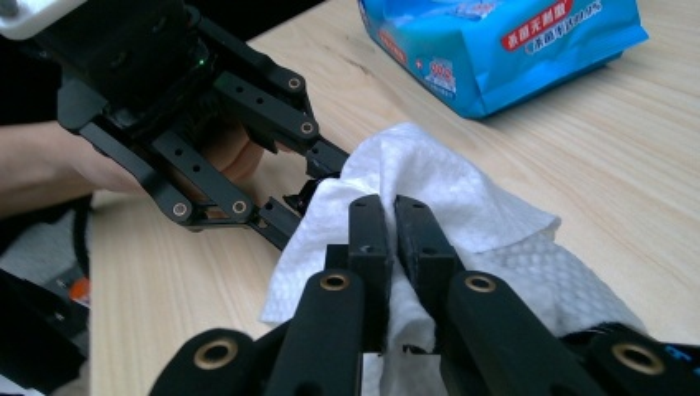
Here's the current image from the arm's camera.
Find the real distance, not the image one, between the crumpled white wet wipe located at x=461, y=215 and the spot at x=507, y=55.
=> roughly 14.1 centimeters
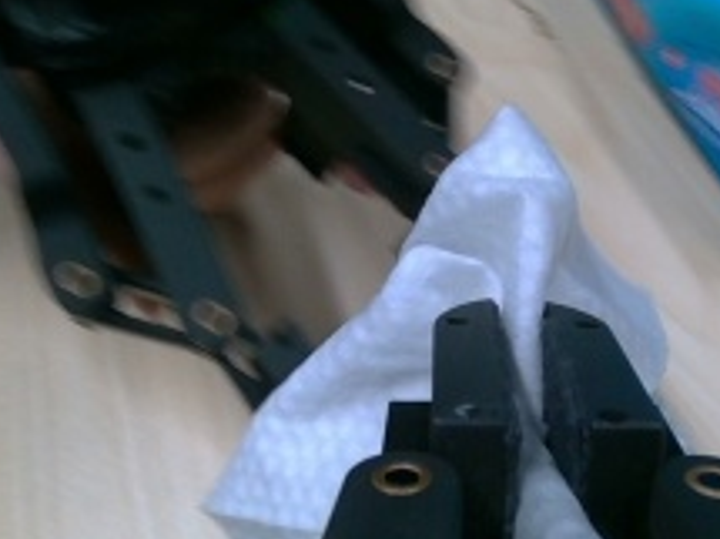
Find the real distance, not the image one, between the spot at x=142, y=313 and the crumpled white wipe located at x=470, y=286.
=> roughly 5.9 centimeters
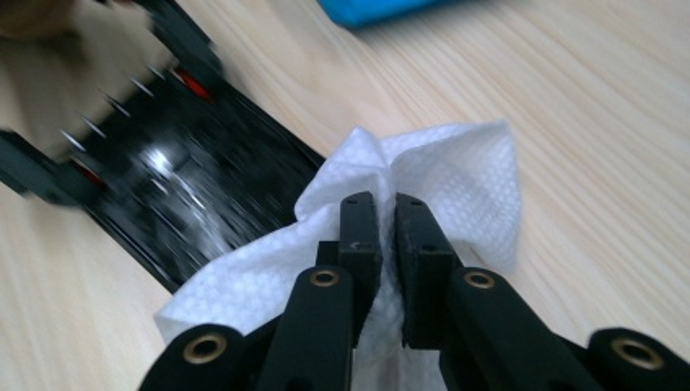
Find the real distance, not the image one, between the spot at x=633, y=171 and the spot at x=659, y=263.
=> roughly 4.3 centimeters
